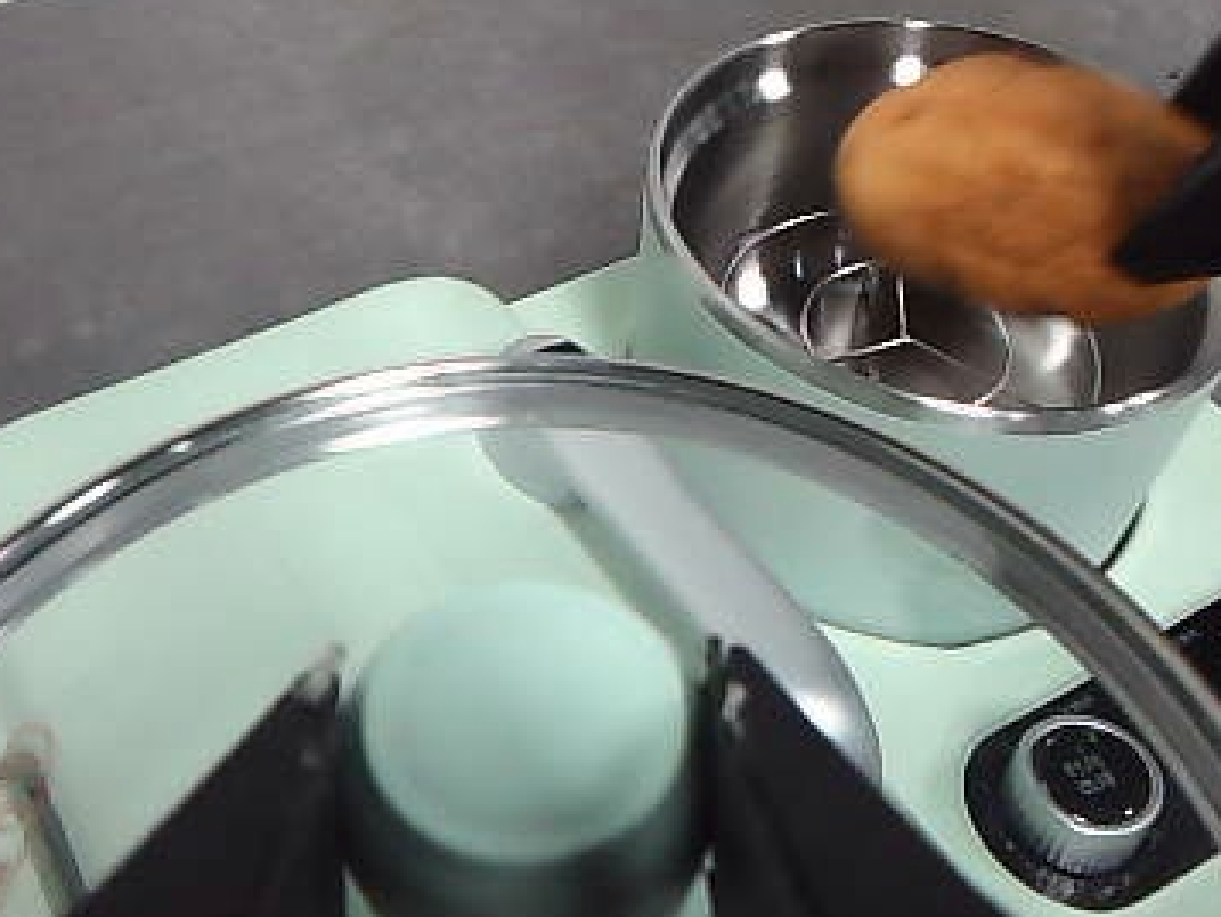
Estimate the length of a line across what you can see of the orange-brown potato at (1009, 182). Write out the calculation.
True span ≈ 7.7 cm
Opposite edges: (839, 160), (1155, 201)
Span in pixels = √((1155 − 839)² + (201 − 160)²) = 319 px
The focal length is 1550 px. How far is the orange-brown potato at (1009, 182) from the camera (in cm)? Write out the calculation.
Distance from the camera = focal length × true span ÷ span in pixels = 1550 × 7.7 ÷ 319 = 37.4 cm
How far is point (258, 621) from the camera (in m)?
0.37
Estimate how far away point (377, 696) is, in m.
0.12
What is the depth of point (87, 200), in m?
0.60
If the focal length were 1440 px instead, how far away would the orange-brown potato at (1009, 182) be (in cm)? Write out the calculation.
Distance from the camera = focal length × true span ÷ span in pixels = 1440 × 7.7 ÷ 319 = 34.8 cm
